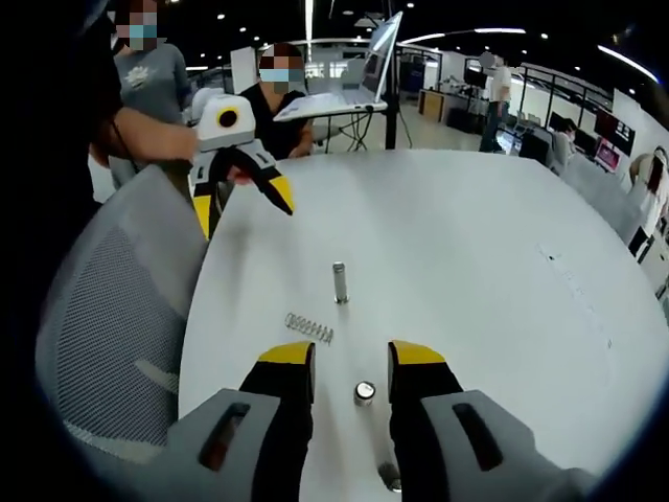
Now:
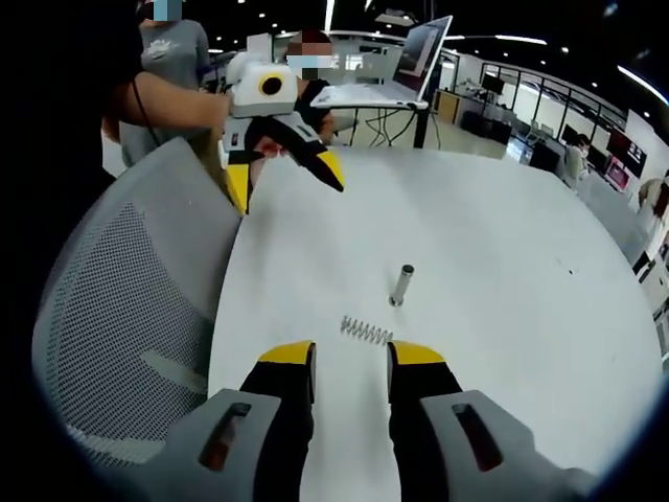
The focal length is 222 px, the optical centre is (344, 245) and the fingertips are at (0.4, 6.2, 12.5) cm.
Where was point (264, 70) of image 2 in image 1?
[221, 104]
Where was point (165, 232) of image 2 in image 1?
[147, 253]
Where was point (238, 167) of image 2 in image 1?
[202, 199]
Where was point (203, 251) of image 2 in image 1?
[180, 269]
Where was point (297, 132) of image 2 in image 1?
[255, 160]
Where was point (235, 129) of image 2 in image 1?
[201, 162]
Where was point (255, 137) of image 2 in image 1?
[223, 167]
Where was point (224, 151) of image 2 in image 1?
[191, 183]
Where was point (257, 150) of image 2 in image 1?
[229, 177]
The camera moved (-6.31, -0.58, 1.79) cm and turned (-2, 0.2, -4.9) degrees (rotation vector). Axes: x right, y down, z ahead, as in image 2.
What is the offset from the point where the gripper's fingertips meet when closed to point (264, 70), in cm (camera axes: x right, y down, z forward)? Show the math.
Same point in image 1: (221, 104)
Lens distortion: too large to triangulate
Estimated depth ≈ 16.3 cm
Right of the camera ≈ -8.2 cm
Down from the camera ≈ -17.8 cm
From the fingertips = (right, down, depth) - fingertips = (-8.2, -17.8, 16.3) - (0.4, 6.2, 12.5) = (-8.6, -24.0, 3.8) cm
Would the fingertips close on that exact spot? no
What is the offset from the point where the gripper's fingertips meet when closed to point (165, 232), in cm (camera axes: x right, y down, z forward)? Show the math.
Same point in image 1: (147, 253)
Lens distortion: too large to triangulate
Estimated depth ≈ 19.4 cm
Right of the camera ≈ -20.7 cm
Down from the camera ≈ -1.4 cm
From the fingertips = (right, down, depth) - fingertips = (-20.7, -1.4, 19.4) - (0.4, 6.2, 12.5) = (-21.1, -7.6, 6.9) cm
Would the fingertips close on that exact spot? no
